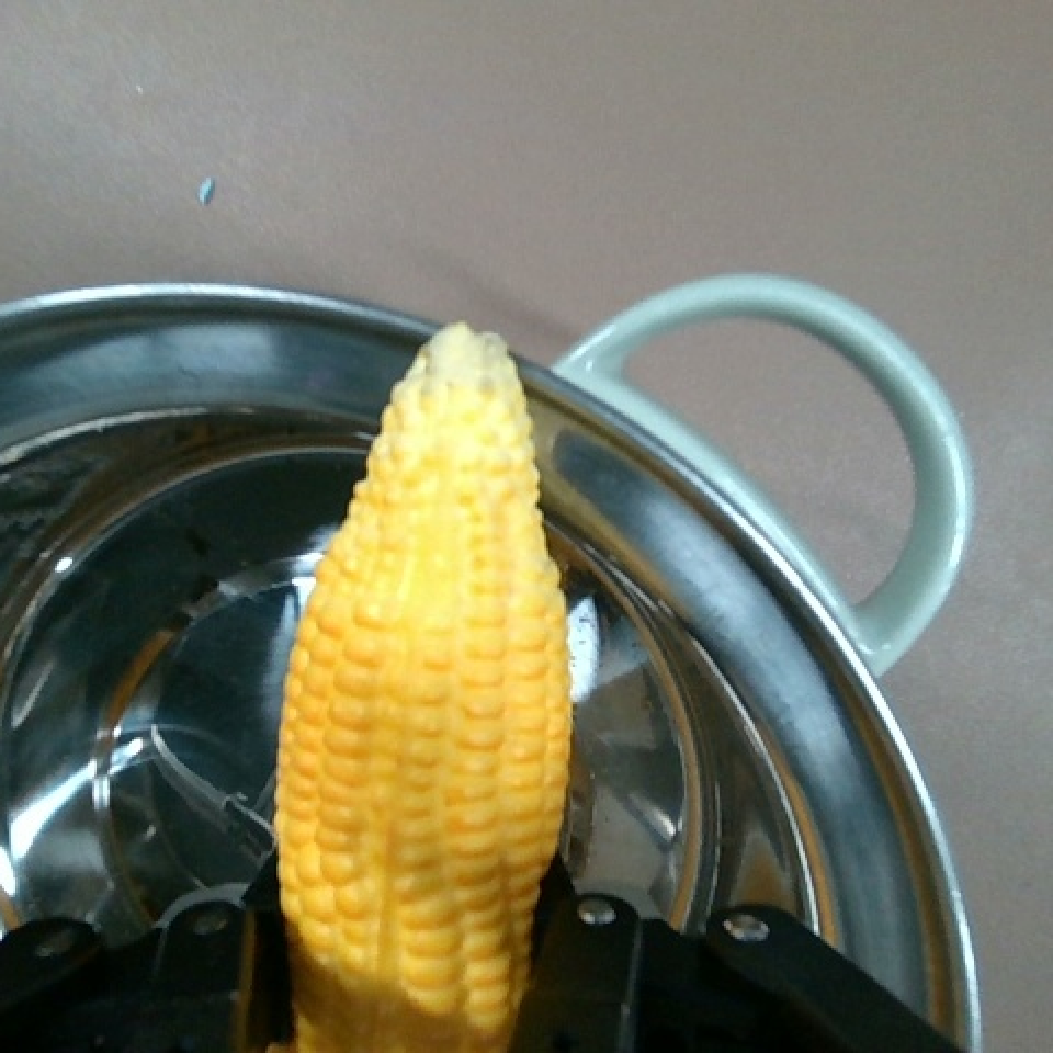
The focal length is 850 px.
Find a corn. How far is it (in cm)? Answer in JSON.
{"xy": [426, 689], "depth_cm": 11.2}
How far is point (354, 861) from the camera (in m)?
0.116
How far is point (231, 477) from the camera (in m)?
0.185
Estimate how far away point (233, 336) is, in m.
0.135
